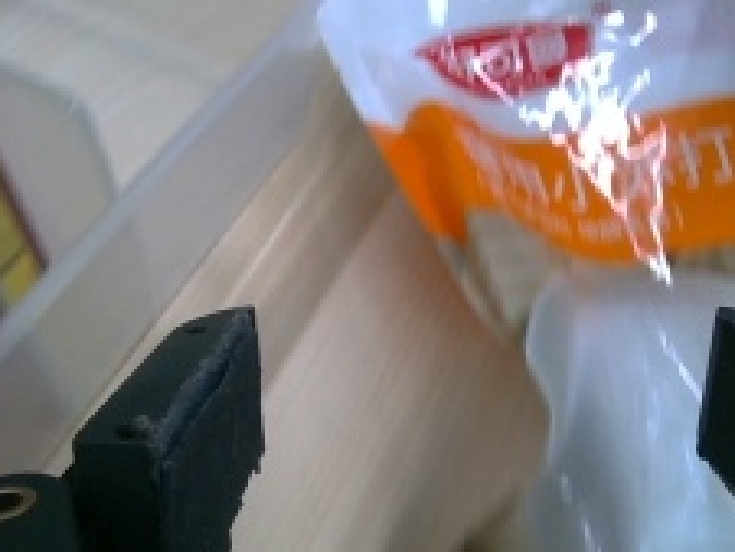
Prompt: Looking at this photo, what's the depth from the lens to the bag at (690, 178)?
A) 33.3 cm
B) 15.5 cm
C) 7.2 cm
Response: B) 15.5 cm

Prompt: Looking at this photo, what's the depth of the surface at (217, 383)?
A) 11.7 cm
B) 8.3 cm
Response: B) 8.3 cm

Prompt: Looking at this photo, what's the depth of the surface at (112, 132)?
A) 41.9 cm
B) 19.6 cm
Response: B) 19.6 cm

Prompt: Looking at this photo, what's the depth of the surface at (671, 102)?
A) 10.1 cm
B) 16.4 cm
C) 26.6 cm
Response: B) 16.4 cm

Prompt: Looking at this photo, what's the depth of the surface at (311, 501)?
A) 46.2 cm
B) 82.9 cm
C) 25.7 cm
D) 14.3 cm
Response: D) 14.3 cm

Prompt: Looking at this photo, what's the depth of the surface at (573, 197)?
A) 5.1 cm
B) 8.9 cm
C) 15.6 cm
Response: C) 15.6 cm

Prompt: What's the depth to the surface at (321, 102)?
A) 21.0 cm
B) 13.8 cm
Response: A) 21.0 cm

